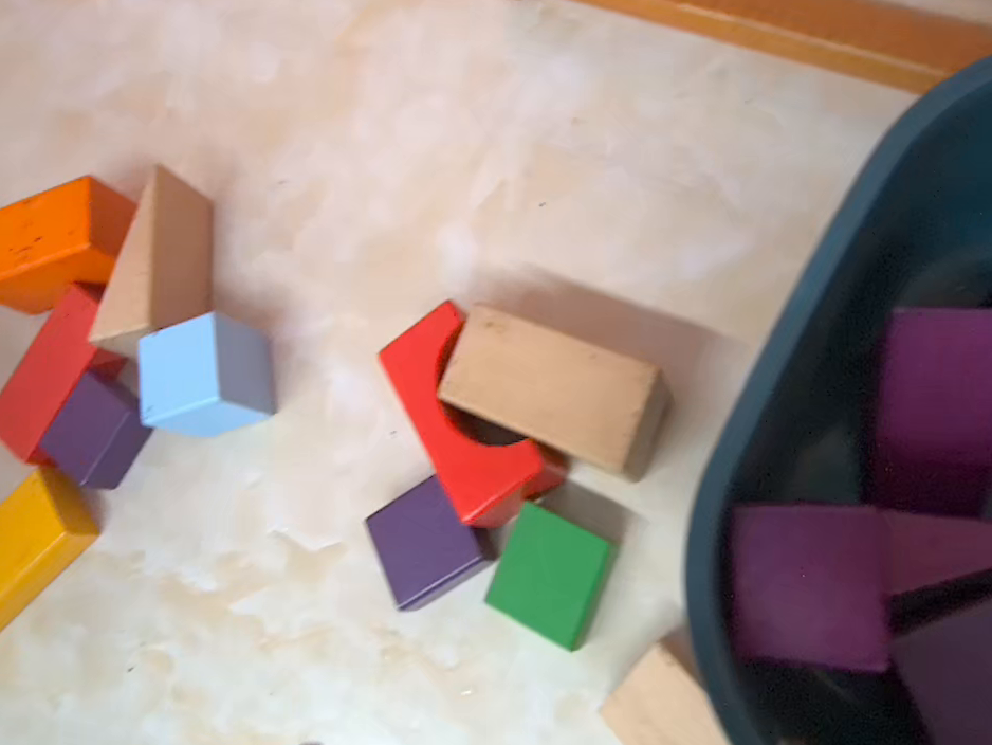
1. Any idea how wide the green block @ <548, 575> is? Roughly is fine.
Looks like 30 mm.
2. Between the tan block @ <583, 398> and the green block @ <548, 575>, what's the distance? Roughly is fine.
Looks like 48 mm.
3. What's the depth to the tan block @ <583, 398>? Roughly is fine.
About 197 mm.
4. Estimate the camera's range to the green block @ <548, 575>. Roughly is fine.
Looks like 203 mm.
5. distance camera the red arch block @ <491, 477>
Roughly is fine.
200 mm, roughly.
